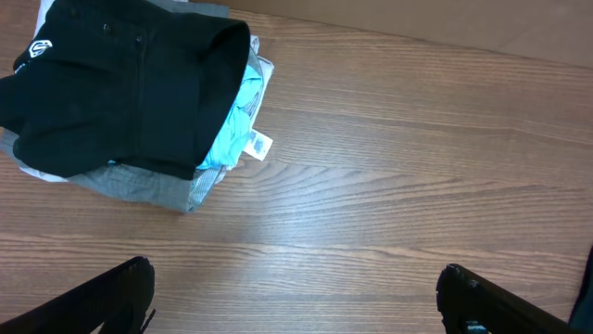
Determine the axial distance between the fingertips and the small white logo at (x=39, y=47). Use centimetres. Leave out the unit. 25.3
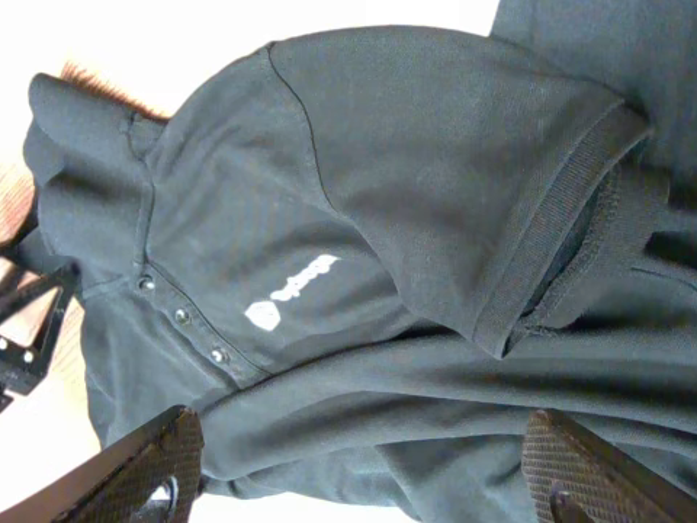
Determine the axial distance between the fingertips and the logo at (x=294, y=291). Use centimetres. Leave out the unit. 19.4
